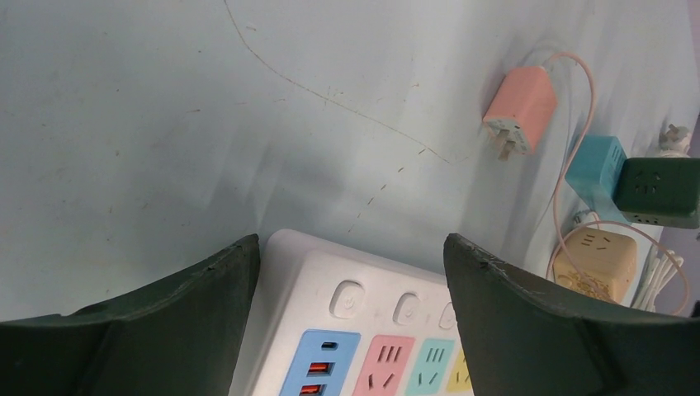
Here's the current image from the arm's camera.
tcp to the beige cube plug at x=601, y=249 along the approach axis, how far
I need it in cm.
10.2 cm
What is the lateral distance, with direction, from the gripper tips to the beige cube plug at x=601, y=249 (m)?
right by 0.246 m
